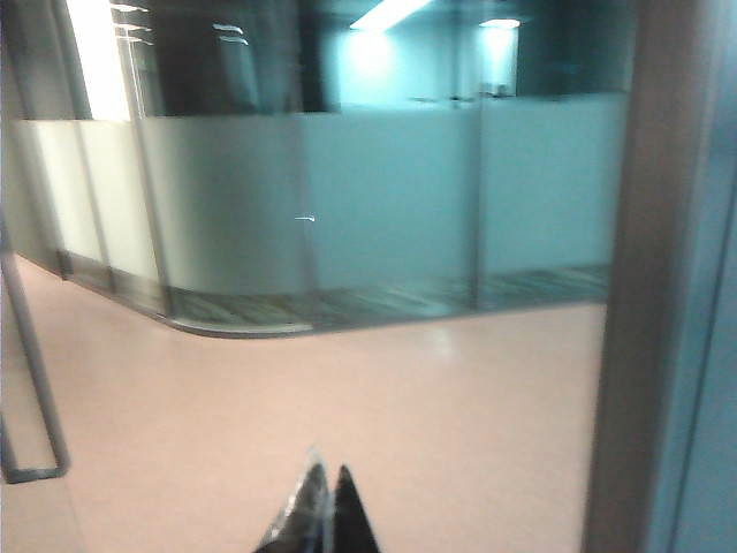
- closer: the spot at pixel (x=574, y=97) or the pink floor at pixel (x=403, y=416): pink floor at pixel (x=403, y=416)
- depth excess of the spot at pixel (x=235, y=330) over the spot at pixel (x=648, y=275) (m): 2.46
- 3D distance between the spot at pixel (x=545, y=161) and the pink floor at pixel (x=403, y=416) (m): 1.65
- the spot at pixel (x=545, y=161) range from camera (m): 2.87
- closest between the spot at pixel (x=109, y=455) and the spot at pixel (x=378, y=240): spot at pixel (x=109, y=455)
- distance camera to the spot at pixel (x=500, y=407) (m): 2.07
- distance between the spot at pixel (x=109, y=455) and the spot at pixel (x=574, y=97) (m): 2.73
